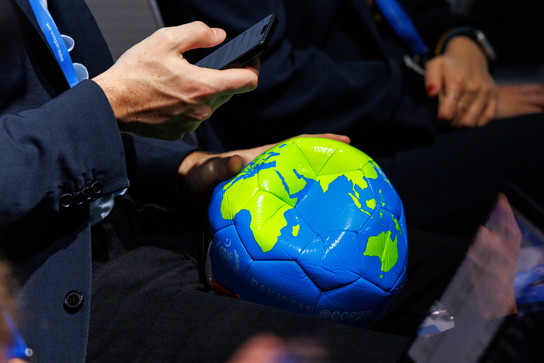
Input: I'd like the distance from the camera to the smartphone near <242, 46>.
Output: Along the camera's viewing axis, the smartphone near <242, 46> is 457 millimetres out.
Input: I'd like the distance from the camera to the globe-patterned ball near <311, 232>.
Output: Along the camera's viewing axis, the globe-patterned ball near <311, 232> is 462 millimetres out.
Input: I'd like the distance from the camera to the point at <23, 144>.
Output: Along the camera's viewing axis, the point at <23, 144> is 412 millimetres out.
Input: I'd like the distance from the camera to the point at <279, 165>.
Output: Along the camera's viewing axis, the point at <279, 165> is 493 millimetres out.
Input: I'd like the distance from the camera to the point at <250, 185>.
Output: Along the camera's viewing axis, the point at <250, 185> is 484 millimetres out.
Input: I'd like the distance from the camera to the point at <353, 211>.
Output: Along the camera's viewing axis, the point at <353, 211> is 469 millimetres out.
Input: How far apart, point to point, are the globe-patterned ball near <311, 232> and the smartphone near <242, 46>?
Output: The estimated distance from the smartphone near <242, 46> to the globe-patterned ball near <311, 232> is 205 millimetres.
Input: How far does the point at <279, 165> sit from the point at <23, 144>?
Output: In the real scene, the point at <23, 144> and the point at <279, 165> are separated by 253 millimetres, point to point.
